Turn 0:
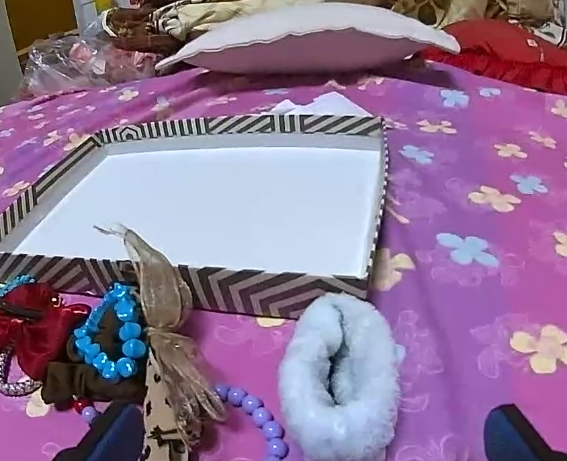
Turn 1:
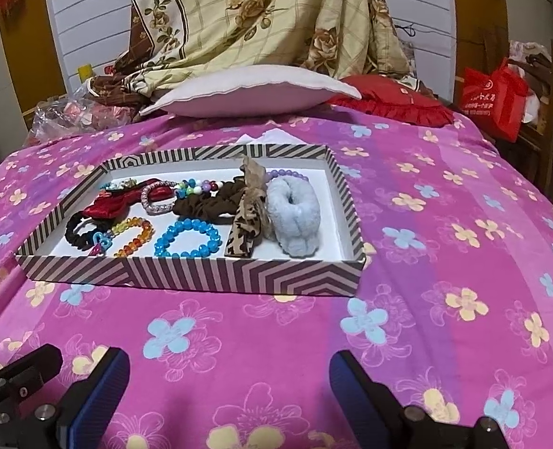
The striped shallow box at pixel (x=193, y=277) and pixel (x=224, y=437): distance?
11.8 cm
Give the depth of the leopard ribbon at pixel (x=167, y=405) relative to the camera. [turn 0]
15.8 cm
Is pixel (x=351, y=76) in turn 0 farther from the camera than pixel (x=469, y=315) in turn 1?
Yes
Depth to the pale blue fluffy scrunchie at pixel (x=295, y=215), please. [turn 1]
22.4 cm
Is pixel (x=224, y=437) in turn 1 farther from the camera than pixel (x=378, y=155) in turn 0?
No
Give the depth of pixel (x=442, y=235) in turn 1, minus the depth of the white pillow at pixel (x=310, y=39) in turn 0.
-24.9 cm
